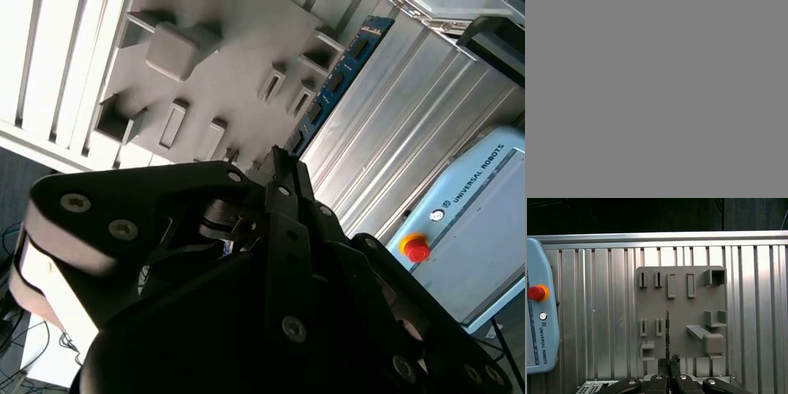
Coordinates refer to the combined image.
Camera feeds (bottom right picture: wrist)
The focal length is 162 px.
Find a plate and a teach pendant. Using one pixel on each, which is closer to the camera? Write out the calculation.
Plate: at (690, 317), depth ≈ 38.2 cm
Teach pendant: at (539, 320), depth ≈ 34.4 cm
Depths: 34.4 < 38.2
Closer to the camera: teach pendant
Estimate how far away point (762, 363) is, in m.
0.39
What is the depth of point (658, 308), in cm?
38.1
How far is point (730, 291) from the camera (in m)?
0.39
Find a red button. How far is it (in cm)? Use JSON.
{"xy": [535, 292], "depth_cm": 32.4}
